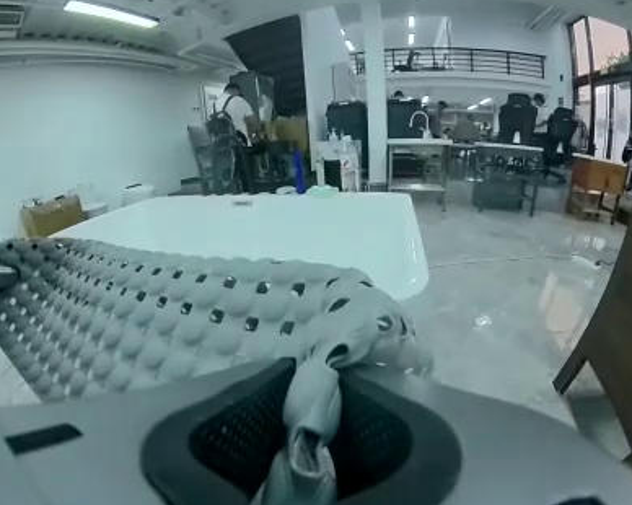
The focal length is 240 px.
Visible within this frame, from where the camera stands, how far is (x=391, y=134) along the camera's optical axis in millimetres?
2582

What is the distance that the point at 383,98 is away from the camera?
236.4cm

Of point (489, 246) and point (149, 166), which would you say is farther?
point (149, 166)

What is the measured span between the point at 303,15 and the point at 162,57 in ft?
7.527

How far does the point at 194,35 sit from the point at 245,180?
2517 millimetres

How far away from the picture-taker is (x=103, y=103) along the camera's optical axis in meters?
2.508

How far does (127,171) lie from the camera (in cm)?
315.6

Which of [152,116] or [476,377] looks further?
[152,116]

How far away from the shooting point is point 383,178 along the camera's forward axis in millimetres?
2703

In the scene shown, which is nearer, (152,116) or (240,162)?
(240,162)

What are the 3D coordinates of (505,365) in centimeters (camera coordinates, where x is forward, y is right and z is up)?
(83.3, 78.3, -47.5)

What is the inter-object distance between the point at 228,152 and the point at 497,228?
111.11 inches

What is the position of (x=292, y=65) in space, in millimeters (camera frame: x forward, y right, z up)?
(3125, -344, 2794)

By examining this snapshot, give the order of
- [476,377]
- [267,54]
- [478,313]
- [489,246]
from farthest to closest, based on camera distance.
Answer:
[267,54] → [489,246] → [478,313] → [476,377]

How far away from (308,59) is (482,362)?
139.33 inches

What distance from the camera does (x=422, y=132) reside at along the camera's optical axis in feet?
8.087

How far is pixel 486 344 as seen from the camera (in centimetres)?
94.6

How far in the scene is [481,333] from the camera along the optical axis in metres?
1.012

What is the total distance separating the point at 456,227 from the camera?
2.144 m

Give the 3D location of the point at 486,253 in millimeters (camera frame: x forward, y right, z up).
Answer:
(1654, 1283, -17)

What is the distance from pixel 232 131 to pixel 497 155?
2.809 m

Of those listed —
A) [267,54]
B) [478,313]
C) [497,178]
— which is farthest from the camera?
[267,54]

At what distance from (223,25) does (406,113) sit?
106.40 inches
